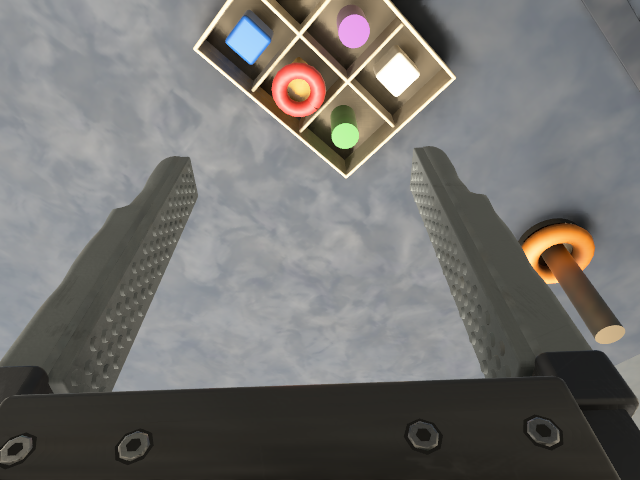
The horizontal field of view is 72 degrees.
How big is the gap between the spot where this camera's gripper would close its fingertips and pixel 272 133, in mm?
245

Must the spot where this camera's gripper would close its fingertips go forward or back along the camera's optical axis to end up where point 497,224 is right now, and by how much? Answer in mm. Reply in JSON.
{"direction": "back", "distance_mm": 51}

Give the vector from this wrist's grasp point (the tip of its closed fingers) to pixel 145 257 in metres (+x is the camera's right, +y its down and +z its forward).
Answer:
(-0.040, 0.030, -0.048)

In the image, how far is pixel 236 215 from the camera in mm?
452

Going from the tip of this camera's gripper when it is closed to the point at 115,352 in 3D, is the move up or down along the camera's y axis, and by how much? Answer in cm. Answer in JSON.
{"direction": "down", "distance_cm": 5.0}

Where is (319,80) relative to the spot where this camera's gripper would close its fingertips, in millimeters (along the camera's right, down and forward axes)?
(6, -94, 166)

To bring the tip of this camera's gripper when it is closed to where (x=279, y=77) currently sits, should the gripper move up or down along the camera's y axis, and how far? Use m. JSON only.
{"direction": "up", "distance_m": 0.096}

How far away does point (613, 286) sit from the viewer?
515 millimetres

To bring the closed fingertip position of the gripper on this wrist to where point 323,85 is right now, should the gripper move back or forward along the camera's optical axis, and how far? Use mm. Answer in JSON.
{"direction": "forward", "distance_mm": 169}

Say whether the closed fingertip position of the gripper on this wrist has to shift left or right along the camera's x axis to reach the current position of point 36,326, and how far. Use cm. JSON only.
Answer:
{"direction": "left", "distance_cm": 5.1}

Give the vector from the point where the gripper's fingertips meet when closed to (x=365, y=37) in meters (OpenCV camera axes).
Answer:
(0.039, -0.118, 0.147)

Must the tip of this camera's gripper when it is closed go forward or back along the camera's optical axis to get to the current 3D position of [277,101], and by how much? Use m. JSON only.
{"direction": "forward", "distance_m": 0.175}

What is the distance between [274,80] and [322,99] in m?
0.039

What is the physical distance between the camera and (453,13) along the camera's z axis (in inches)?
13.40

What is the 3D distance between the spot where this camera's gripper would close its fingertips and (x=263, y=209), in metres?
0.286

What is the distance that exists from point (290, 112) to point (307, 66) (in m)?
0.037

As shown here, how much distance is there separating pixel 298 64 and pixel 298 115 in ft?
0.125

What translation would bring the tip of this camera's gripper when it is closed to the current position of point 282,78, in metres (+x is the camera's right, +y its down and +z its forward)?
(-0.021, -0.095, 0.164)

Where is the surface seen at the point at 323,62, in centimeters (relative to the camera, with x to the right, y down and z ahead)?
(0.3, -14.4, 36.0)

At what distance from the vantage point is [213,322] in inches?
21.56
